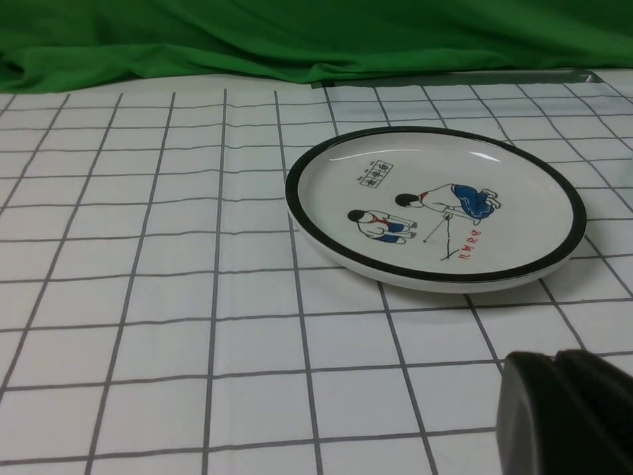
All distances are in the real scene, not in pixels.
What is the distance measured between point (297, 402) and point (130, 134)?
0.989ft

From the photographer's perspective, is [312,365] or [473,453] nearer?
[473,453]

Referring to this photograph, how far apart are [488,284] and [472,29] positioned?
37.9 centimetres

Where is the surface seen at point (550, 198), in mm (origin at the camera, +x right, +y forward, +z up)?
(152, 389, 26)

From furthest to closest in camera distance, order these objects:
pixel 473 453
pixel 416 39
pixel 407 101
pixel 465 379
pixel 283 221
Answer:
pixel 416 39
pixel 407 101
pixel 283 221
pixel 465 379
pixel 473 453

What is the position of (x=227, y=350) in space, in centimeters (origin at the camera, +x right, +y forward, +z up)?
(-4.4, 29.6, -5.6)

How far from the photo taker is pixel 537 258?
1.110ft

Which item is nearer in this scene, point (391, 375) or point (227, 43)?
point (391, 375)

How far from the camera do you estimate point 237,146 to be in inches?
18.56

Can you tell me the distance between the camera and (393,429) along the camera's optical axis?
0.261 meters

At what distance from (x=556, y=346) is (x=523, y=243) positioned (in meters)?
0.078

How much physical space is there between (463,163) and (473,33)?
0.229m

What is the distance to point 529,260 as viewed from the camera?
13.40 inches

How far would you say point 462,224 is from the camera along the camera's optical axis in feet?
1.251

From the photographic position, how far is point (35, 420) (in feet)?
0.854

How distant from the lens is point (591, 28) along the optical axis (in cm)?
61.3

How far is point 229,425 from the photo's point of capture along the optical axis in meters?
0.260

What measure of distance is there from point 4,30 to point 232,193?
0.323 metres

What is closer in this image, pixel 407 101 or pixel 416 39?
pixel 407 101

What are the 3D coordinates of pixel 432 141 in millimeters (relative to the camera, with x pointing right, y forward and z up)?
(88, 452, 73)

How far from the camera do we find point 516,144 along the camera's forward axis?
489 millimetres

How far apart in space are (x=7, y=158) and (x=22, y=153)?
1.2 centimetres

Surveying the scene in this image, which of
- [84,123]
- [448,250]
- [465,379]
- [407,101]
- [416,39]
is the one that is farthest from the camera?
[416,39]
